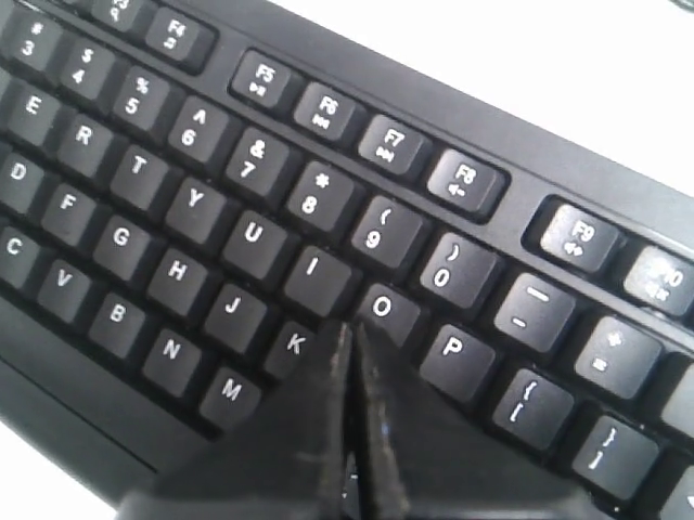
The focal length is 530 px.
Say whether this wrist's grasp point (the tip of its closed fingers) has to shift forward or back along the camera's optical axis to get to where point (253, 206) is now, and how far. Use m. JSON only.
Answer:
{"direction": "forward", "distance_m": 0.021}

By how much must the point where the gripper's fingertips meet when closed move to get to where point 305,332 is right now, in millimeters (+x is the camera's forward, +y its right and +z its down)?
(14, -12, -10)

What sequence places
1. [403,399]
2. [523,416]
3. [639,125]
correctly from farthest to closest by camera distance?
[639,125] > [523,416] > [403,399]

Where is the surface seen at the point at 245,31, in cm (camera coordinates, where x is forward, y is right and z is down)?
(14.3, -2.7, -5.5)

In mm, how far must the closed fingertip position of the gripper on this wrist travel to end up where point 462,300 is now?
32

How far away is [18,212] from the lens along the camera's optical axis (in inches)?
6.04

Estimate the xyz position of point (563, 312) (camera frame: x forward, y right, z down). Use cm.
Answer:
(12.0, 4.8, 1.7)

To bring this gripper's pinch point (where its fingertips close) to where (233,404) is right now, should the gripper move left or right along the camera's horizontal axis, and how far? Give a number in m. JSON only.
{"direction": "left", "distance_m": 0.030}

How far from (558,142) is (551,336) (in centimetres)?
4.5

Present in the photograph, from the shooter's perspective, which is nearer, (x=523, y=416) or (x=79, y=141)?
(x=523, y=416)

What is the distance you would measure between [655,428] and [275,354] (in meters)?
0.087

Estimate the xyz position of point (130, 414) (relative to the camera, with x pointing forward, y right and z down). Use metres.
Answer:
(0.145, -0.058, 0.048)

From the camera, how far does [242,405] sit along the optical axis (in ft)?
0.449

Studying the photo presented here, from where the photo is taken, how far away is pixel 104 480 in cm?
15.2

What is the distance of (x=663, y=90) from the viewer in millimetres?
142

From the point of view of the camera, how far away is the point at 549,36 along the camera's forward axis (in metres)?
0.149

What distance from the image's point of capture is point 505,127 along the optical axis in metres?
0.128

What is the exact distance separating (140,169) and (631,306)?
0.415 ft

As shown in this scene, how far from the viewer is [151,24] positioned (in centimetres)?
14.7

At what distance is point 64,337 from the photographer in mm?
150

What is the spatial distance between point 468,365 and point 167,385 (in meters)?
0.078

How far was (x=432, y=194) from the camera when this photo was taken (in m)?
0.128

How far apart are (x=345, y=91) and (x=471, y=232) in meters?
0.048

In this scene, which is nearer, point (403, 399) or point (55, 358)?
point (403, 399)

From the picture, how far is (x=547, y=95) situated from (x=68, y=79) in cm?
13.3

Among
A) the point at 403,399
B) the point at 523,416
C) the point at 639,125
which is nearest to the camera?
the point at 403,399
